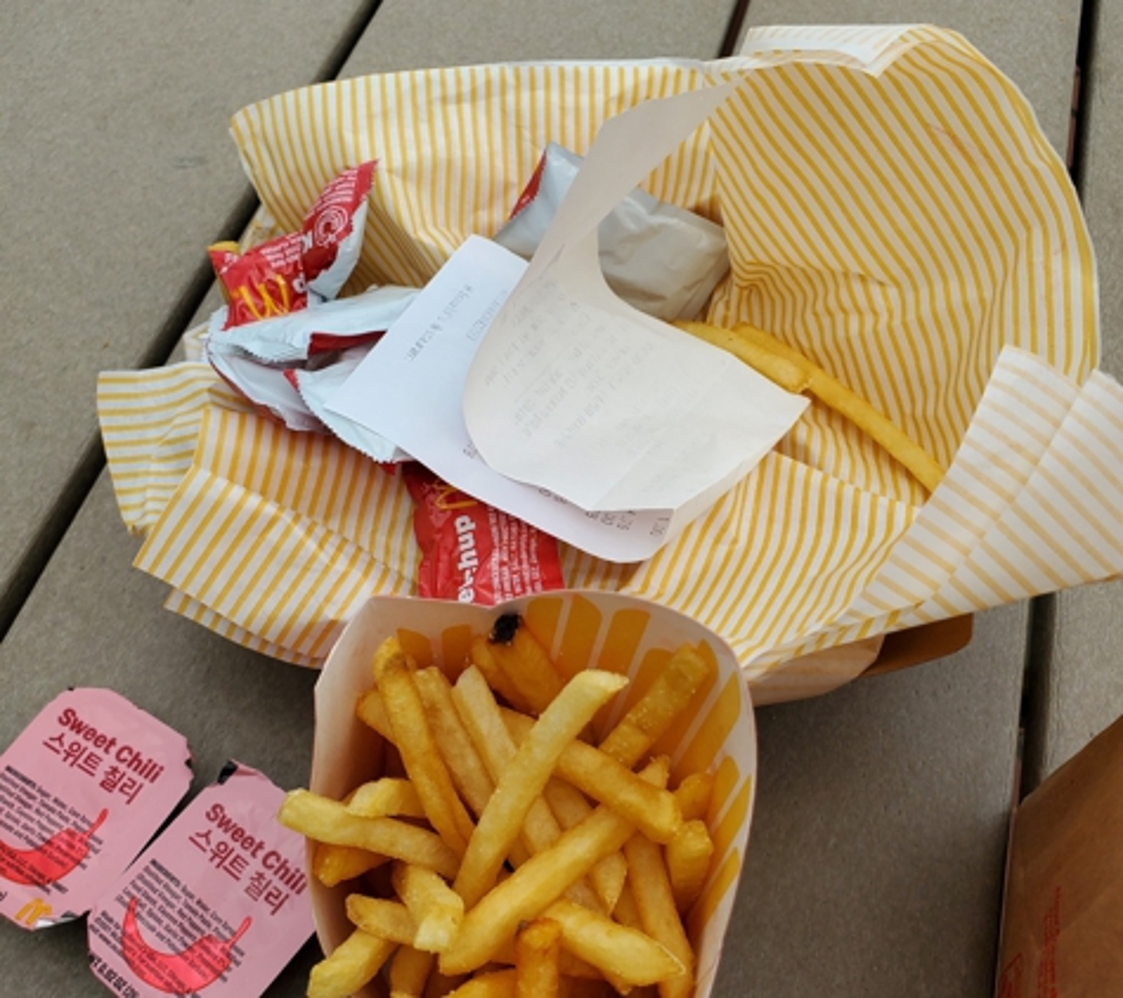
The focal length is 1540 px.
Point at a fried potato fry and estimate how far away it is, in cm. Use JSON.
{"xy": [823, 389], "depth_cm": 46.7}
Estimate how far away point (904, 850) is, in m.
0.438
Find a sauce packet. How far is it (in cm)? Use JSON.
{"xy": [206, 899], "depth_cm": 42.5}
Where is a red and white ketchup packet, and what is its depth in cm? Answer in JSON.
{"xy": [299, 256], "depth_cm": 47.4}
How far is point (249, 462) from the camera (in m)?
0.447
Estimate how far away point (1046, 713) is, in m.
0.453
